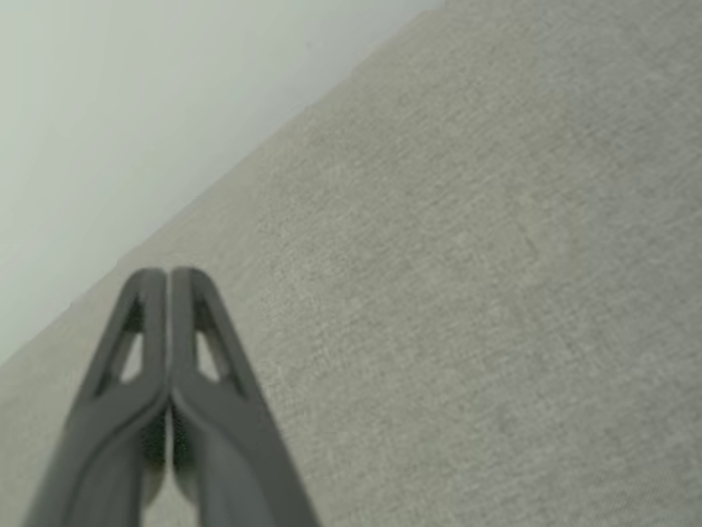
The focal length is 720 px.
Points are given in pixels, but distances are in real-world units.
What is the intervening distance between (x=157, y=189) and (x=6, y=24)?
214mm

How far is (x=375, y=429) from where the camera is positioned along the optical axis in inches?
10.29

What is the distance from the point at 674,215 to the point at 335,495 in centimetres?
13.8

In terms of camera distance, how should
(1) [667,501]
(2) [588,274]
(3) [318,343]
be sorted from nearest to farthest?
(1) [667,501] → (2) [588,274] → (3) [318,343]

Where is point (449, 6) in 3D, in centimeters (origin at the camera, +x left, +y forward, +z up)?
(-5.3, 42.7, 14.6)

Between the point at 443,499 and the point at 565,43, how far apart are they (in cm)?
19.5

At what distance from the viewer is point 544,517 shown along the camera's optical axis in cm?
21.3

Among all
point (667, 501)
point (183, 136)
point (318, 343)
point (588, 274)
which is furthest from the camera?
point (183, 136)

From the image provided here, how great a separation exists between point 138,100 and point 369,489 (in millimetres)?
489

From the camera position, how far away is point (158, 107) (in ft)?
2.11

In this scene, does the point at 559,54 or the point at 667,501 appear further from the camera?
the point at 559,54

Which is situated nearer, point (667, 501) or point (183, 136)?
point (667, 501)

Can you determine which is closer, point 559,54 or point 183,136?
point 559,54

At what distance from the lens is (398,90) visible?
1.307 ft

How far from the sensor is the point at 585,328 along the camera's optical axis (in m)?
0.24

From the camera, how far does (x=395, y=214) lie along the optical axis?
325 millimetres

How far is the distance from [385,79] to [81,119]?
1.141ft

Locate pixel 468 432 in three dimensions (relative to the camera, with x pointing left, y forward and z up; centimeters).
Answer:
(-3.5, 24.0, -5.2)

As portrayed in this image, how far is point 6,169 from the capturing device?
65.8cm

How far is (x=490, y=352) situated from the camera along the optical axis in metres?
0.25

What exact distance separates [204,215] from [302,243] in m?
0.14

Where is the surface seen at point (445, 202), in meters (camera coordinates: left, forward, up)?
(-0.036, 0.308, 0.025)

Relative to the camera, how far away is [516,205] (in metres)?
0.28
